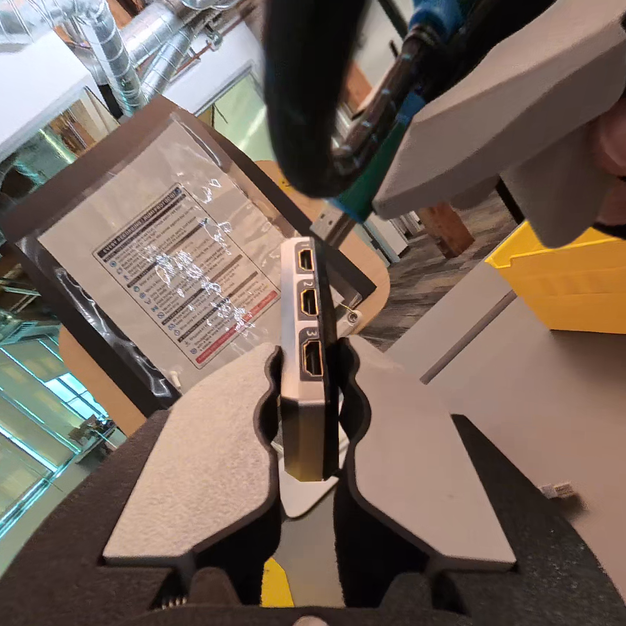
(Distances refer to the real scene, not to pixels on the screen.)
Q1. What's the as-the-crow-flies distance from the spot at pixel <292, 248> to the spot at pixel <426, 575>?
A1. 116mm

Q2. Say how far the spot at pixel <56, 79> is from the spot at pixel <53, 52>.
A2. 134mm

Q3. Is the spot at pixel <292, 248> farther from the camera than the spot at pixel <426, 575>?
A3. yes

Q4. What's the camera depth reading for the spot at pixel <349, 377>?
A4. 112mm

